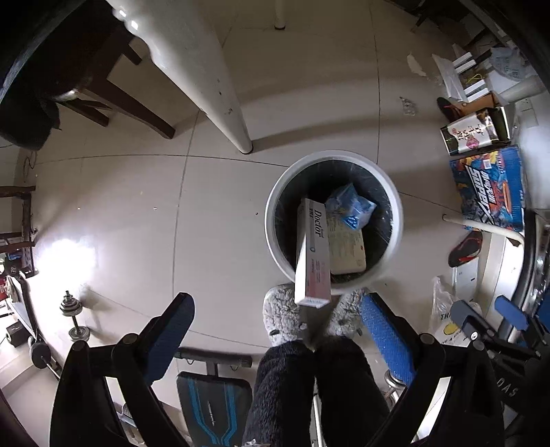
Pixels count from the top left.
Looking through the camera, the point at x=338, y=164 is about 35.2 centimetres away.
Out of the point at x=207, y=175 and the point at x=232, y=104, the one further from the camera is the point at x=207, y=175.
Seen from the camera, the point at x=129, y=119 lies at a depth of 57.2 centimetres.
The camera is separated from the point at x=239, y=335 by 64.4 centimetres.
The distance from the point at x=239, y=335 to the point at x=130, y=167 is 70.2 centimetres.
